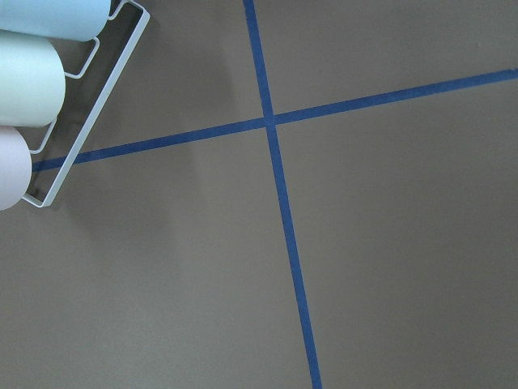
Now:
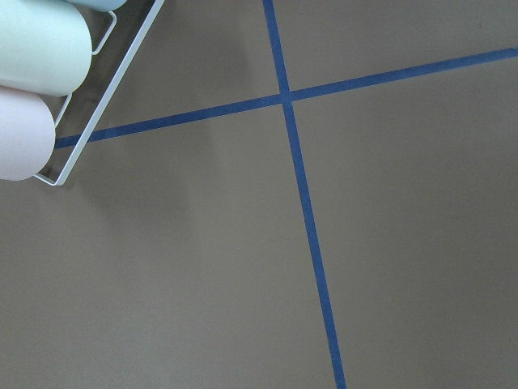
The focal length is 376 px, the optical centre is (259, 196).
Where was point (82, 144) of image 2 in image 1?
[67, 166]
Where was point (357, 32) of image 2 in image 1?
[344, 53]
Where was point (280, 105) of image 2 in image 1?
[263, 129]
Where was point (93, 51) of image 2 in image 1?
[75, 76]
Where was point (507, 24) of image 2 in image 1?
[506, 44]
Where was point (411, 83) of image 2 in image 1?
[400, 106]
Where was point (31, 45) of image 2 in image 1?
[1, 84]
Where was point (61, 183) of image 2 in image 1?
[49, 204]
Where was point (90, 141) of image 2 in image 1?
[75, 163]
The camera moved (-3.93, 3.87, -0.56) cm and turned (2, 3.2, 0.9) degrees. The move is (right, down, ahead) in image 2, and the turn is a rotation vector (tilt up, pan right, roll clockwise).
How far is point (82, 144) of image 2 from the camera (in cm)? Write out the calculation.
Same point in image 1: (67, 166)
Lens distortion: small
With the camera's turn undone = (67, 166) rotated by (-2, -3.2, -0.9) degrees = (40, 182)
Parallax in x = 40 - 82 = -42 px
Pixels from centre = 40 - 259 = -219 px
Depth = (focal length * move right - pixels from centre * move ahead) / parallax = (376 * (-3.93) - (-219) * (-0.56)) / (-42) = (-1477.68 - 122.64) / (-42) = -1600.32 / (-42) = 38.1 cm
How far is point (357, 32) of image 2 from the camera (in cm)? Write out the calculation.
Same point in image 1: (344, 53)
Lens distortion: small
With the camera's turn undone = (344, 53) rotated by (-2, -3.2, -0.9) degrees = (319, 68)
Parallax in x = 319 - 357 = -38 px
Pixels from centre = 319 - 259 = 60 px
Depth = (focal length * move right - pixels from centre * move ahead) / parallax = (376 * (-3.93) - 60 * (-0.56)) / (-38) = (-1477.68 - (-33.6)) / (-38) = -1444.08 / (-38) = 38.0 cm
